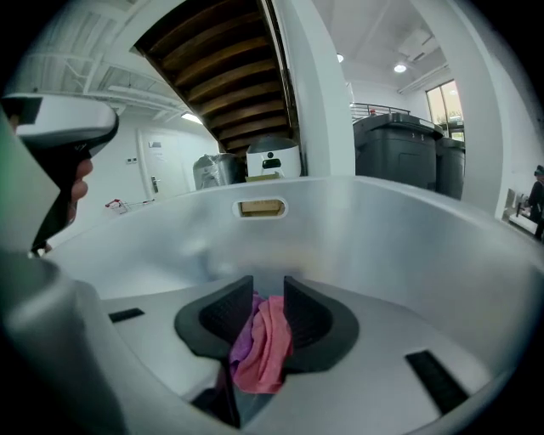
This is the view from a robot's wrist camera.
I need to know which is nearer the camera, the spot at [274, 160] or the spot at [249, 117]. The spot at [274, 160].
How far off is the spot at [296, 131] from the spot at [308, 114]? About 135.0 centimetres.
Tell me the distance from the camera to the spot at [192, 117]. About 209.0 centimetres.
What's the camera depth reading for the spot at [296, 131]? About 187.4 centimetres.
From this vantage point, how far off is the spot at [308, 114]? About 72.3 centimetres.
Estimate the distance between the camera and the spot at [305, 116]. About 90.0 centimetres.
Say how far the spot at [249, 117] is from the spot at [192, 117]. About 157.6 centimetres.
